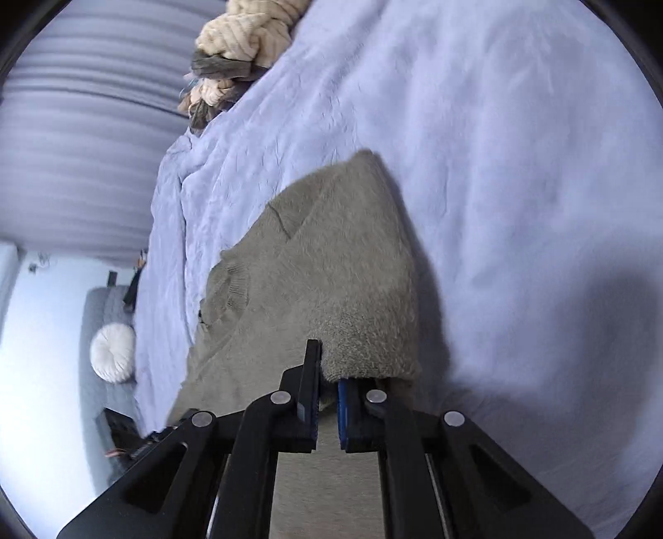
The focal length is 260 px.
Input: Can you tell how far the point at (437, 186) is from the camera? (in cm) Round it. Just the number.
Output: 12
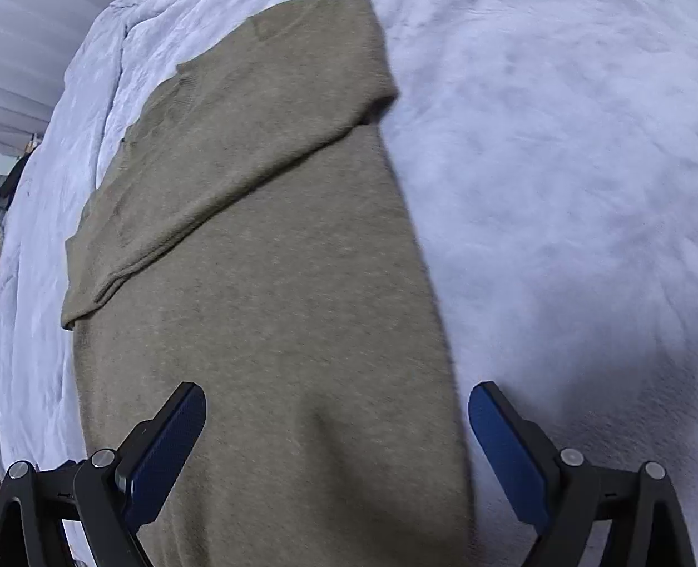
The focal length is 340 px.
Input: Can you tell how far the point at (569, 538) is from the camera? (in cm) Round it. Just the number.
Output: 4
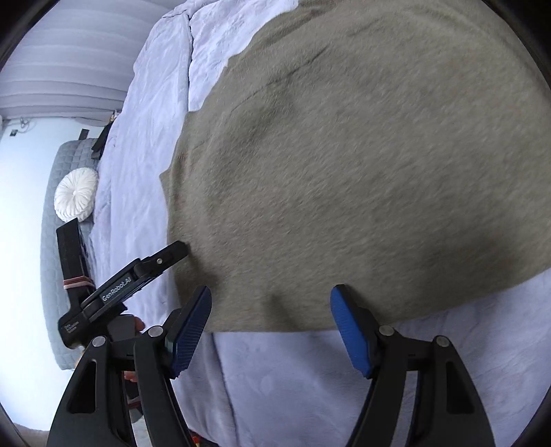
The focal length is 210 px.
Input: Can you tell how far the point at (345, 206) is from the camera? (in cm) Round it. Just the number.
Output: 12
